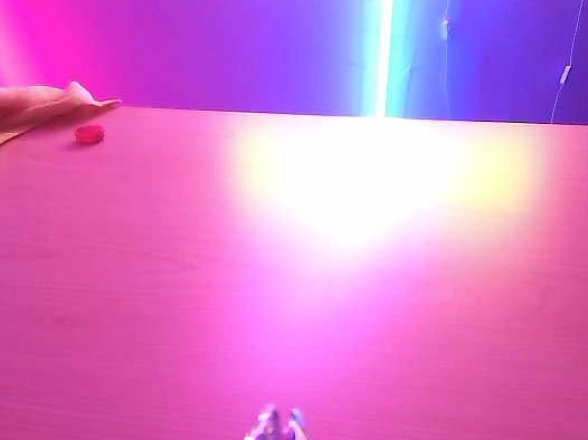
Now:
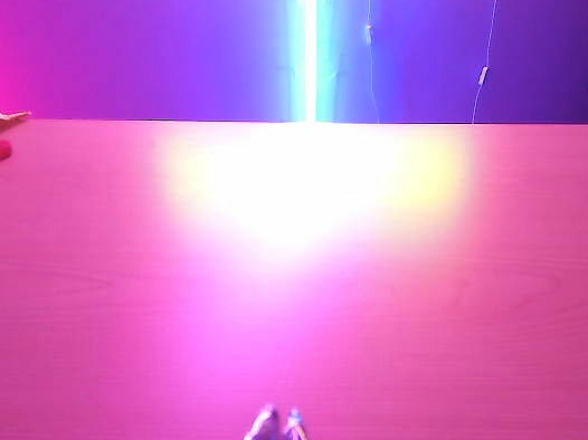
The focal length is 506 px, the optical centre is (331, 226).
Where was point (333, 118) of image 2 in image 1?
[403, 114]
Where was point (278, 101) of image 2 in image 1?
[349, 95]
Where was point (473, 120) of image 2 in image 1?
[552, 120]
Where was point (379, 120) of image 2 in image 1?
[451, 117]
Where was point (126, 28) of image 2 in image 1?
[208, 23]
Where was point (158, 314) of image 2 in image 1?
[233, 299]
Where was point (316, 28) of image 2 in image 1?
[392, 23]
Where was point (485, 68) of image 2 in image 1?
[568, 67]
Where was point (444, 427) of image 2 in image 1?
[521, 437]
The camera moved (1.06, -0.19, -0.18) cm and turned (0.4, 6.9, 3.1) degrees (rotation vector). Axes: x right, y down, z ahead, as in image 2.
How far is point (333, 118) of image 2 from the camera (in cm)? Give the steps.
Match in image 1: (403, 114)
Lens distortion: small
With the camera's turn undone = (403, 114) rotated by (-0.4, -6.9, -3.1) degrees = (336, 117)
Shift in x = 336 - 333 = 3 px, too small to triangulate
Depth by eye ≈ 203.0 cm
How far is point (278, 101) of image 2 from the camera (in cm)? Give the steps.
Match in image 1: (349, 95)
Lens distortion: small
With the camera's turn undone = (349, 95) rotated by (-0.4, -6.9, -3.1) degrees = (281, 99)
Shift in x = 281 - 278 = 3 px, too small to triangulate
Depth by eye ≈ 194.4 cm
